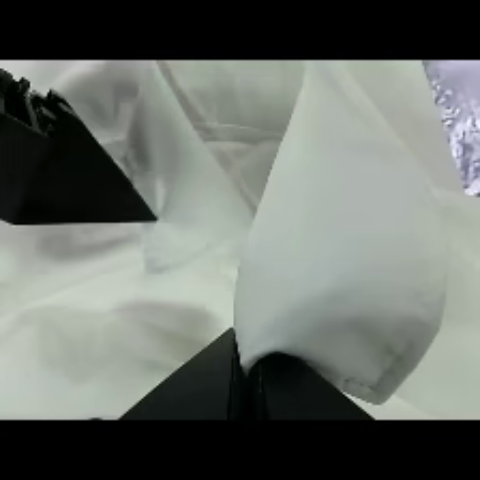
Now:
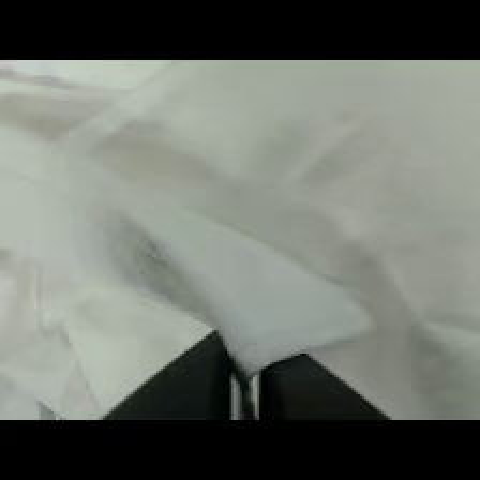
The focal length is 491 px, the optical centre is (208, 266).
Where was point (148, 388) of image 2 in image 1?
on the gripper
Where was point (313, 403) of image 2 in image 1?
on the gripper
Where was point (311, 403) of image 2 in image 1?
on the gripper
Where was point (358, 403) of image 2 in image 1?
on the gripper
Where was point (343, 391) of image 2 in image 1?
on the gripper
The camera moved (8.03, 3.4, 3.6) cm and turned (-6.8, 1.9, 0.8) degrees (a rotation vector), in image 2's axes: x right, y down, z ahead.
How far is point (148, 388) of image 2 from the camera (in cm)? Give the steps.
Match in image 1: it moves with the camera, so can't triangulate
Depth by eye ≈ 12.0 cm
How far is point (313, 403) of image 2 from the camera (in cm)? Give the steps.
Match in image 1: it moves with the camera, so can't triangulate
Depth by eye ≈ 11.4 cm
